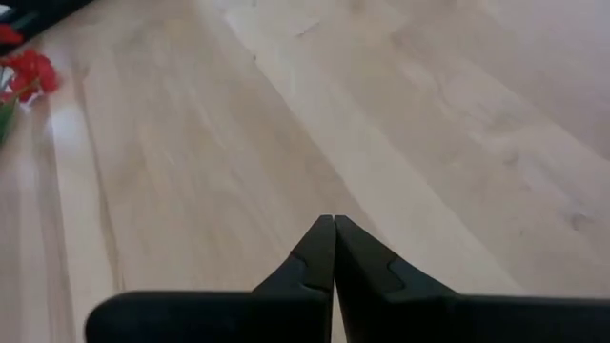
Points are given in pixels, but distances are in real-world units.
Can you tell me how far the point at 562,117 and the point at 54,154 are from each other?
1.528 feet

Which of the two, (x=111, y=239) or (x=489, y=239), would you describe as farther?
(x=111, y=239)

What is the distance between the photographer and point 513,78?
0.232 metres

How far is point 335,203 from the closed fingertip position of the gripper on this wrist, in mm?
118

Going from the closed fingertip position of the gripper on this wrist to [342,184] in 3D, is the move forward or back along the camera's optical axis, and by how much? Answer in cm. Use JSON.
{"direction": "forward", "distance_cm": 12.2}

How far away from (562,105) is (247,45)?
0.922ft

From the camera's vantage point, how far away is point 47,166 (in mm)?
326

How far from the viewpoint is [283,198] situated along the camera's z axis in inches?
9.39

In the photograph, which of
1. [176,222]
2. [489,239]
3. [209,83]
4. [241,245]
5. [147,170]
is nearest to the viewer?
[489,239]

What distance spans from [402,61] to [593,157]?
0.150 m

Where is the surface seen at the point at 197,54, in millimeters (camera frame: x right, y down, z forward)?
(-120, -132, 340)

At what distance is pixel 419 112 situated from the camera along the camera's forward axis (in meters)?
0.240

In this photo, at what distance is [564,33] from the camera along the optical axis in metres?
0.237

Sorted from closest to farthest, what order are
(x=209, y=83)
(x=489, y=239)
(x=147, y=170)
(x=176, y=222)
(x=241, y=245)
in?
1. (x=489, y=239)
2. (x=241, y=245)
3. (x=176, y=222)
4. (x=147, y=170)
5. (x=209, y=83)

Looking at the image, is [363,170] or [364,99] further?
[364,99]

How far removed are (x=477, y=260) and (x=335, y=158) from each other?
117mm

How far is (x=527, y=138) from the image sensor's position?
211 millimetres

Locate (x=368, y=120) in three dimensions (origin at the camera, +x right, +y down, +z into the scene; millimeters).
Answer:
(50, -43, 249)

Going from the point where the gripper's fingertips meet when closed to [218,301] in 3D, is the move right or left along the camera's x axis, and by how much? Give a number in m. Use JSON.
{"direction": "left", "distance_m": 0.020}

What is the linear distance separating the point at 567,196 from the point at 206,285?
0.247 metres

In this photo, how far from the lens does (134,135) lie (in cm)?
31.1

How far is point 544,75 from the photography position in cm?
22.7

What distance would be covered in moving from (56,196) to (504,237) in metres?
0.387

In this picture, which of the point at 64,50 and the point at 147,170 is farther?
the point at 64,50

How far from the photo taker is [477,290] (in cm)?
18.1

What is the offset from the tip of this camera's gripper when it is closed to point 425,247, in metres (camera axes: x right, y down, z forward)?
(0.066, 0.029, 0.089)

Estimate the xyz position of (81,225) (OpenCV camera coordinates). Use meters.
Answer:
(-0.205, 0.047, 0.279)
